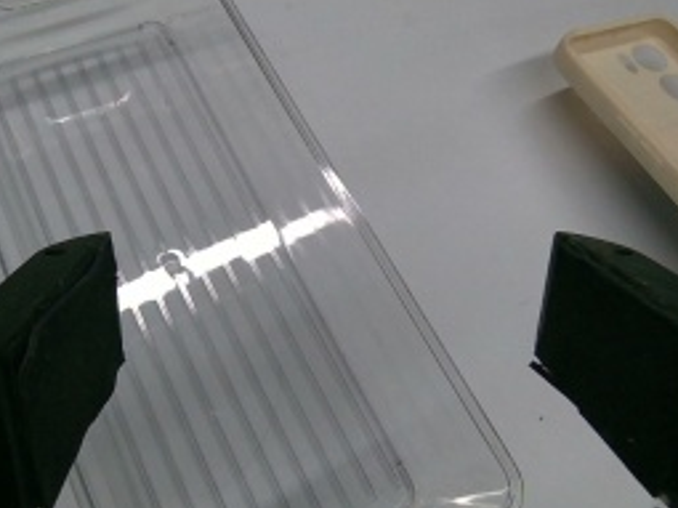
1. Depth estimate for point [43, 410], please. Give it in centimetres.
7.0 centimetres
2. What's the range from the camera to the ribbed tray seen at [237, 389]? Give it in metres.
0.216 metres
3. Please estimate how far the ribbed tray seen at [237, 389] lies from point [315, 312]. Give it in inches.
1.7 inches
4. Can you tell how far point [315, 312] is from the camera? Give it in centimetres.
23.6 centimetres
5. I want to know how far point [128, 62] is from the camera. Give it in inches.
10.5 inches
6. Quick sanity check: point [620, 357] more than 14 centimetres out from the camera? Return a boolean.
false
